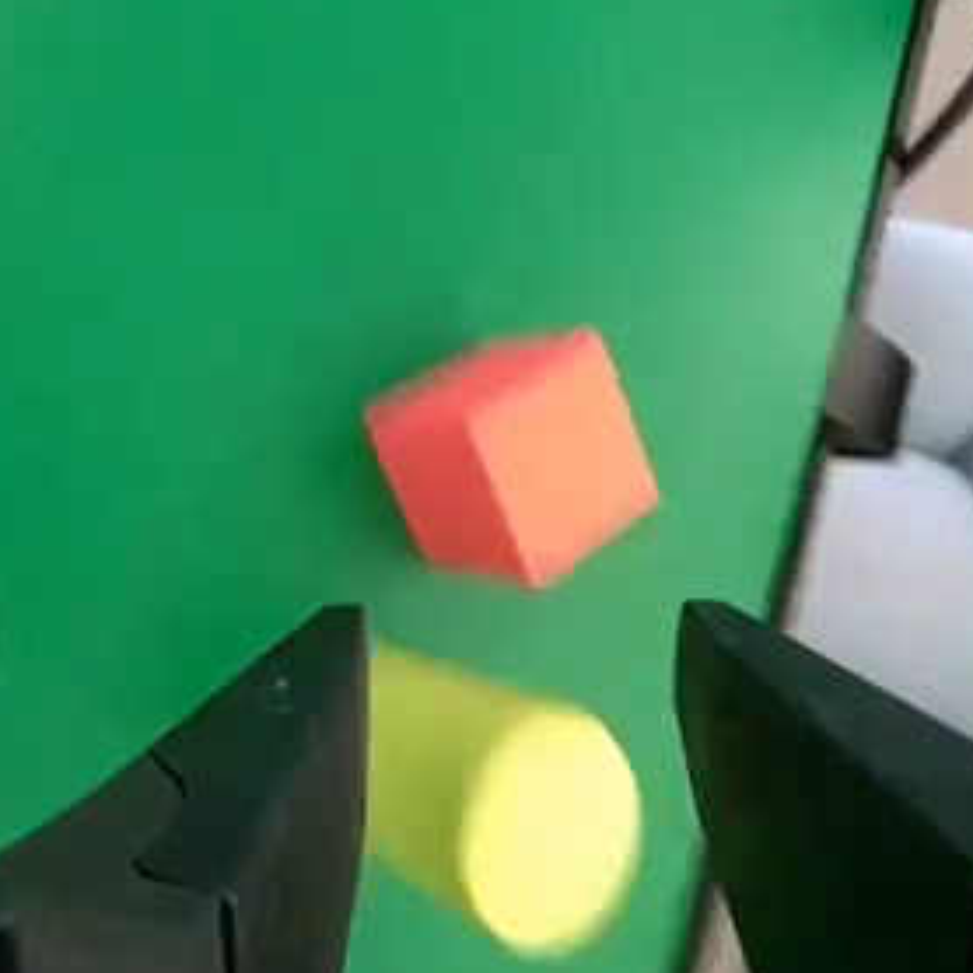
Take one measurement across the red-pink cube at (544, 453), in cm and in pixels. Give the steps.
Actual size ≈ 4.1 cm
Opposite edges: (401, 511), (632, 419)
Apparent size = sqrt((632 - 401)^2 + (511 - 419)^2) = 249 px
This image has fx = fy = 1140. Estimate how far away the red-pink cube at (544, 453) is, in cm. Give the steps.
Distance from the camera = focal length * actual size / apparent size = 1140 * 4.1 / 249 = 18.8 cm
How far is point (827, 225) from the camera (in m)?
0.261
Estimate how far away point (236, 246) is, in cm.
18.0
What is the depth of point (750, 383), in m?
0.249
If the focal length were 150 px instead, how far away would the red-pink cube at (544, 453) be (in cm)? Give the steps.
Distance from the camera = focal length * actual size / apparent size = 150 * 4.1 / 249 = 2.5 cm
